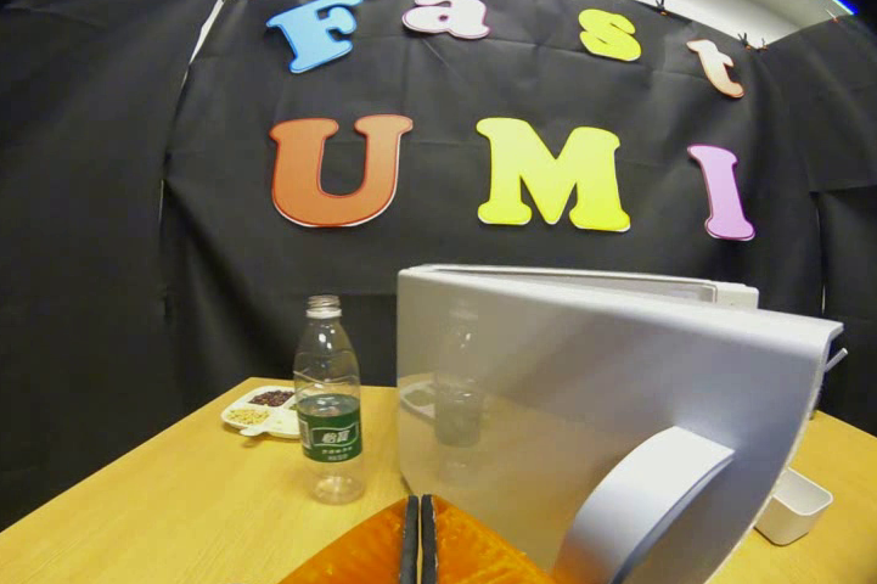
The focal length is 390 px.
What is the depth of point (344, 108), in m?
0.692
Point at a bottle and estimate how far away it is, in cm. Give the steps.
Pixel: (329, 404)
Endpoints: (293, 401), (360, 398)
Apparent size = sqrt((360 - 293)^2 + (401 - 398)^2) = 67 px
Actual size: about 5.9 cm
Distance = focal length * actual size / apparent size = 390 * 5.9 / 67 = 34.3 cm
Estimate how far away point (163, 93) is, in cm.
53.7
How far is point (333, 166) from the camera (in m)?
0.704
